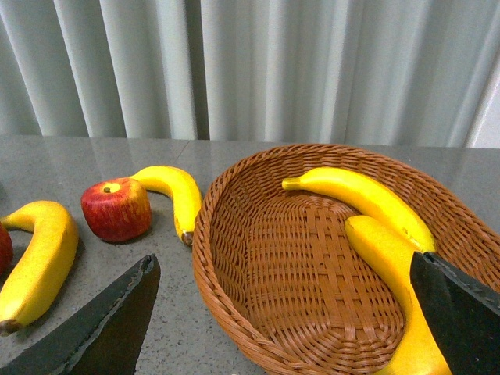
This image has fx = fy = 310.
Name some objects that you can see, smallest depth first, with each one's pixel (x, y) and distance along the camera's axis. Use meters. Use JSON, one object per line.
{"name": "yellow banana", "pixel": [33, 285], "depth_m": 0.258}
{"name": "brown wicker basket", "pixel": [277, 269], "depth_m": 0.303}
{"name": "red apple", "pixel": [6, 248], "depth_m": 0.309}
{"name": "red apple", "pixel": [119, 209], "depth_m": 0.331}
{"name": "yellow banana", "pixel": [372, 198], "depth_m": 0.354}
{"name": "yellow banana", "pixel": [175, 183], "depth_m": 0.401}
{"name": "white curtain", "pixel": [376, 72], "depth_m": 0.583}

